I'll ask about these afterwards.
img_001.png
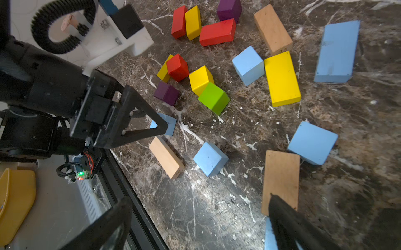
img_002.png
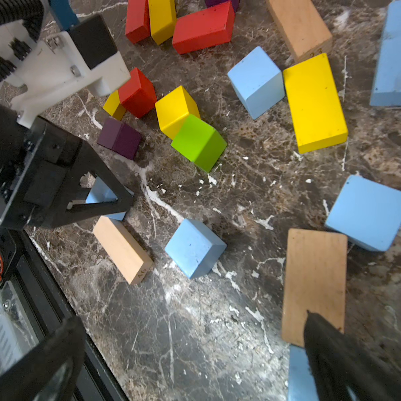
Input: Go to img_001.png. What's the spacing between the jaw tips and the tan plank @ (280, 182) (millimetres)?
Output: Approximately 89 millimetres
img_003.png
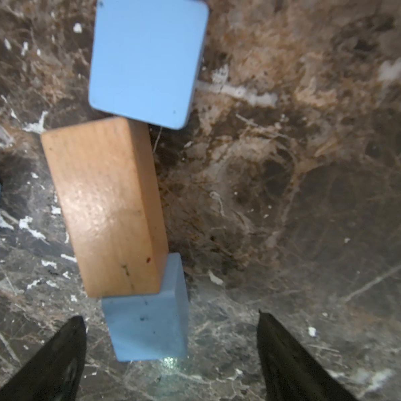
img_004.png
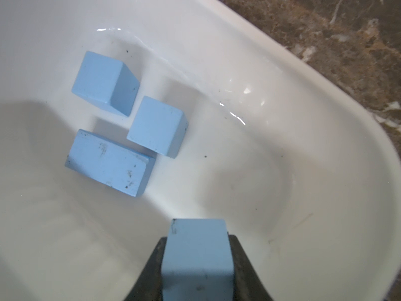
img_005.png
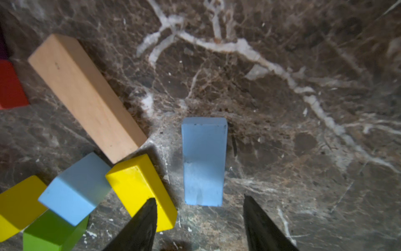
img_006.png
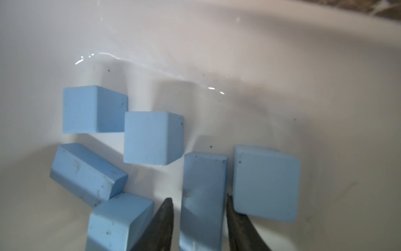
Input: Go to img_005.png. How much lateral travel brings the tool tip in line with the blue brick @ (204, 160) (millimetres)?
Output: 2 millimetres to the right
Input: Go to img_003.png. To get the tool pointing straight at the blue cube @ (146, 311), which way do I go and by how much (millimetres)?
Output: 10 millimetres to the left; 12 millimetres up
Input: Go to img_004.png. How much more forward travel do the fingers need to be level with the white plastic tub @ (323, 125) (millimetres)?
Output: Approximately 16 millimetres
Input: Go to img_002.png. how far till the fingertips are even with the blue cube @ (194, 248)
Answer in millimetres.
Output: Approximately 67 millimetres
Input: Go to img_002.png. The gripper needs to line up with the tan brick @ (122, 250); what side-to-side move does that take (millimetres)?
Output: 69 millimetres to the left
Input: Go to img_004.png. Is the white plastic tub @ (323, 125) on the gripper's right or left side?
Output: Right
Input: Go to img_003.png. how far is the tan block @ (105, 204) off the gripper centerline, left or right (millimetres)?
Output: 23 millimetres to the left
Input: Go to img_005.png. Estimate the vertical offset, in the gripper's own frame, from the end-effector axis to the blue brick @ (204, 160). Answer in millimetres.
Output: 26 millimetres up
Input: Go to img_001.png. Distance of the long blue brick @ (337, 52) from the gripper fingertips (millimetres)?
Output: Approximately 201 millimetres
